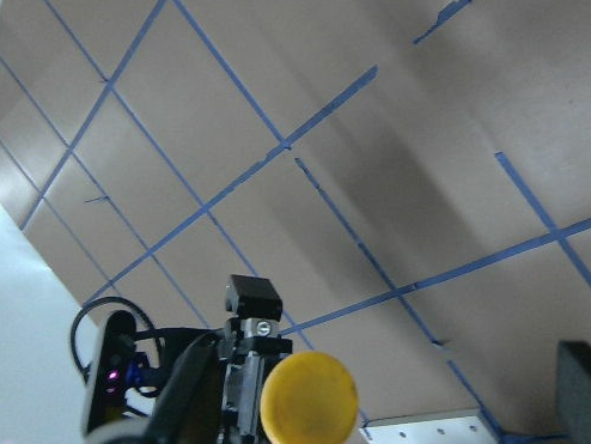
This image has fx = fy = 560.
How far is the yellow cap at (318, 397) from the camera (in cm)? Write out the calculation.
True size ≈ 4.7 cm
Edge pixels: (261, 397), (357, 397)
Size in the image = 357 − 261 = 96 px
Distance from the camera = focal length × true size ÷ size in the image = 560 × 4.7 ÷ 96 = 27.4 cm
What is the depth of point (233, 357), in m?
0.342
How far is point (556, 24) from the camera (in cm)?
46.4
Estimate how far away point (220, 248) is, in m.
0.901
